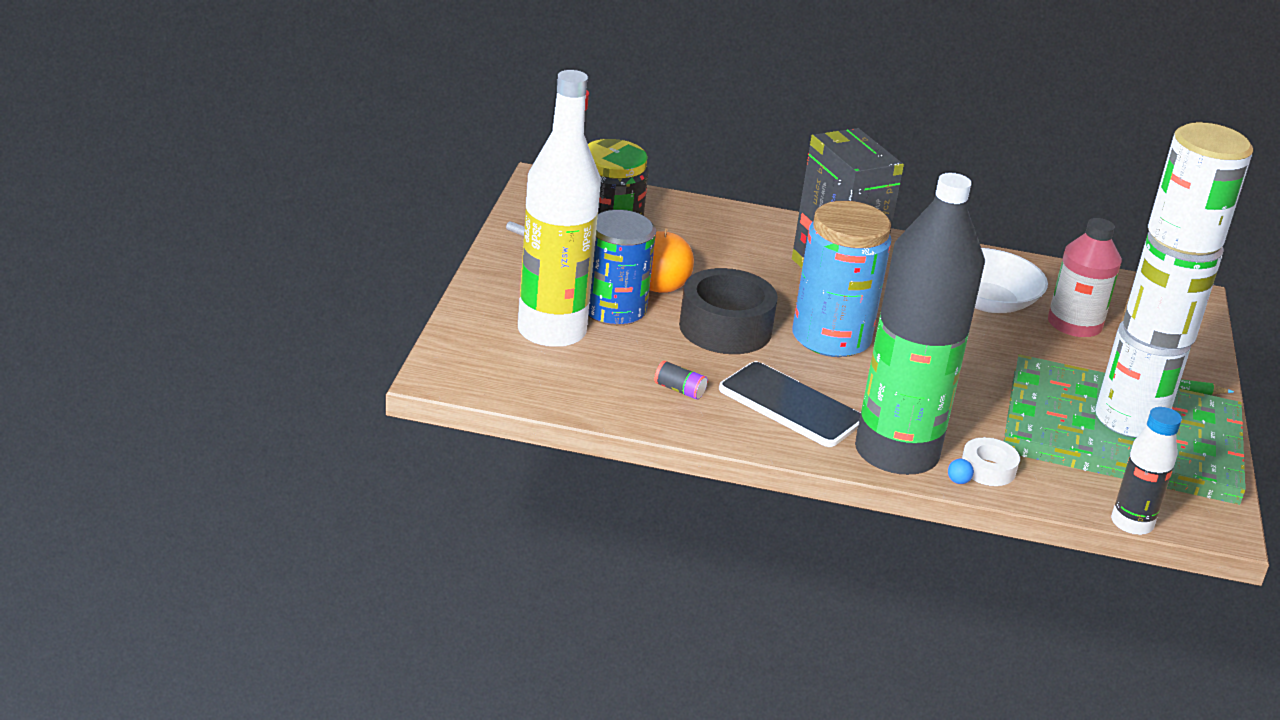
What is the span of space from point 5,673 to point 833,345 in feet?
3.859

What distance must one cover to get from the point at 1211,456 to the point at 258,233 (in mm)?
1993

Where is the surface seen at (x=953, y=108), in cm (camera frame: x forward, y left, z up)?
(409.9, -71.3, 57.2)

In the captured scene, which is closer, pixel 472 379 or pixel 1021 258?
pixel 472 379

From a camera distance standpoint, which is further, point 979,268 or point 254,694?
point 254,694

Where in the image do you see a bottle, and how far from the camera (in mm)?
[560, 226], 1872 mm

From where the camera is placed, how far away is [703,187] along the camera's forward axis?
365.9 cm

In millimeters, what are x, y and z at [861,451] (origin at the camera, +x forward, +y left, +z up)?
(1833, -225, -93)

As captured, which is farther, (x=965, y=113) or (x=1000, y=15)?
(x=1000, y=15)

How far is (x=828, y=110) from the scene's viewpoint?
158.51 inches

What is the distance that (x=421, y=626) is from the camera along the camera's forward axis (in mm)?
2488

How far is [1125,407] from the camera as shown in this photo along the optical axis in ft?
6.089

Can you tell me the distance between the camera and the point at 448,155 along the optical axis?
3670mm

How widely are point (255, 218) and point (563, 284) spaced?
161.5 centimetres

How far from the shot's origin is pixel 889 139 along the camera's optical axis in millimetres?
3931

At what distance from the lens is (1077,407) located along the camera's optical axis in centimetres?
191.3

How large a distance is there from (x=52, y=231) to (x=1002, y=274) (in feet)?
6.154

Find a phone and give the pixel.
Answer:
(792, 403)

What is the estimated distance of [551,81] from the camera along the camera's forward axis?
4.014 metres
